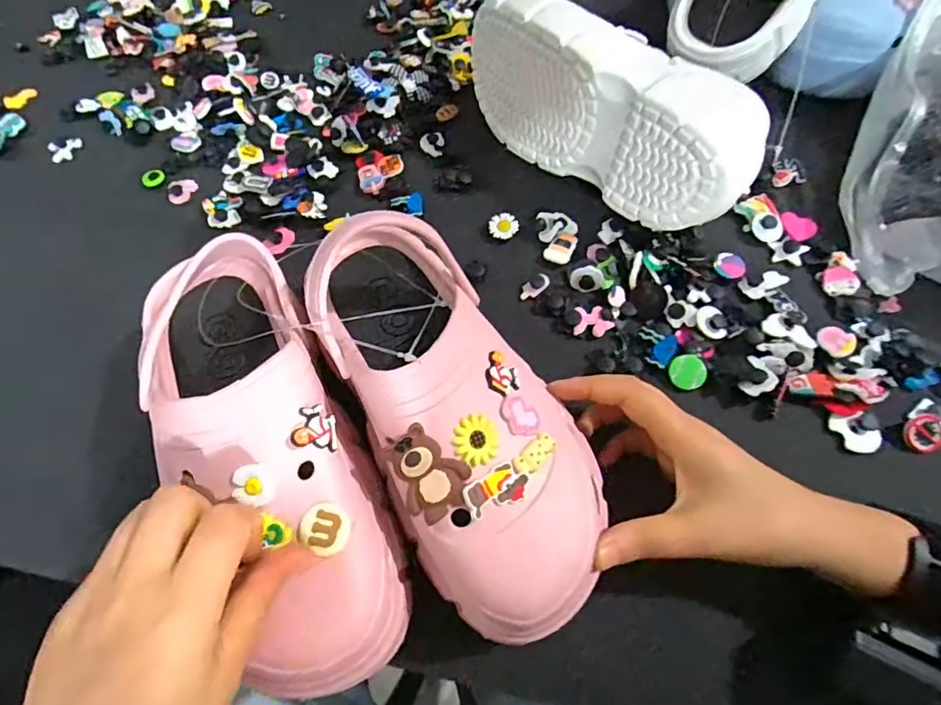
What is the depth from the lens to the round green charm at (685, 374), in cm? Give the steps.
Opposite edges: (667, 372), (707, 372)
True size across the line of sight ≈ 2.8 cm
Size in the image = 707 - 667 = 40 px
Focal length ≈ 510 px
Depth = focal length × true size / size in the image = 510 × 2.8 / 40 = 35.7 cm
